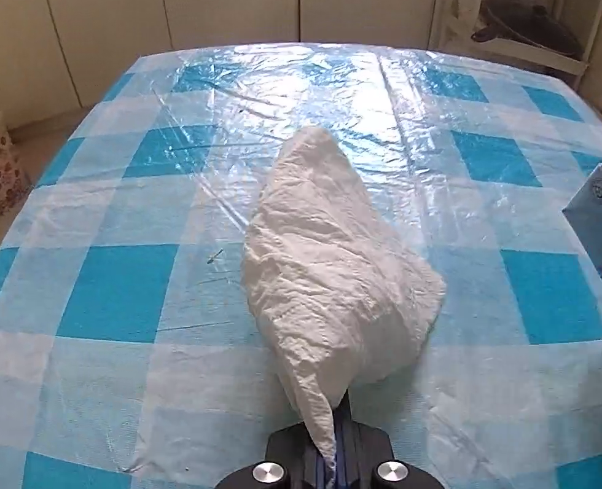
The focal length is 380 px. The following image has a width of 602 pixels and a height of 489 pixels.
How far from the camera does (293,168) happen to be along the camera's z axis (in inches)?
5.78

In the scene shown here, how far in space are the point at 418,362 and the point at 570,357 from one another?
0.253ft

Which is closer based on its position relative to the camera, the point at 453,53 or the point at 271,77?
the point at 271,77

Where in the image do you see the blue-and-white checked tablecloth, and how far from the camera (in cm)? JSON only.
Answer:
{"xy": [108, 295], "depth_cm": 16.4}

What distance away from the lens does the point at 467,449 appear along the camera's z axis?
4.49 inches

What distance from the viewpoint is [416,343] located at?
129 mm

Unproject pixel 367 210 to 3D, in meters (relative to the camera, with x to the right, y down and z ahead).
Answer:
(0.026, -0.014, 0.151)

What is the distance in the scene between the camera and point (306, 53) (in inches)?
13.35

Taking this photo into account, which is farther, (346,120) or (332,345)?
(346,120)

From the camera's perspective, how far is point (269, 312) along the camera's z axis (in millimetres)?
106

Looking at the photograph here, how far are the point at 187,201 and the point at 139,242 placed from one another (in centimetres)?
3.6

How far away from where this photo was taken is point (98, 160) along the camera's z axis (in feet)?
0.779

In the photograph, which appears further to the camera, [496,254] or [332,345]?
[496,254]

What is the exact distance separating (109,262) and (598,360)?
248mm

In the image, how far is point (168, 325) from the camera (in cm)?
15.3

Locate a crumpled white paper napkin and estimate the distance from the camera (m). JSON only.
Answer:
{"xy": [335, 265], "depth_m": 0.116}

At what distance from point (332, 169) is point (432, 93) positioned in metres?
0.190

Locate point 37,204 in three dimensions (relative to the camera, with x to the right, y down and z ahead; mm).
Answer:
(-178, -34, 212)

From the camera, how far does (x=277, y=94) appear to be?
281 millimetres
